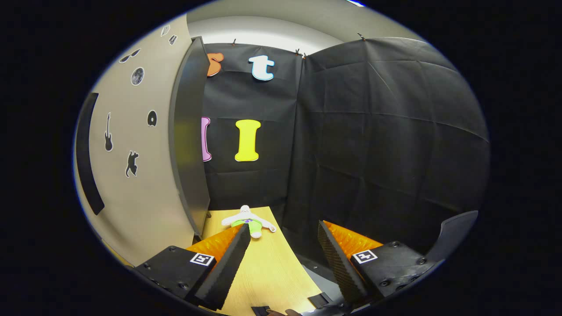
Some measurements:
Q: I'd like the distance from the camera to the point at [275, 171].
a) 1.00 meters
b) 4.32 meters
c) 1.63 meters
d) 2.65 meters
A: a
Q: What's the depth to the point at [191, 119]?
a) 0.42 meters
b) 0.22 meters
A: a
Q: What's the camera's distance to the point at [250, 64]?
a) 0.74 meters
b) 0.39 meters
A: a
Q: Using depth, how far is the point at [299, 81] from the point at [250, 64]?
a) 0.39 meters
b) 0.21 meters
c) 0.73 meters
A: a
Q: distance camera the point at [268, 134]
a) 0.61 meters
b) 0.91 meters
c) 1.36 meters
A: b
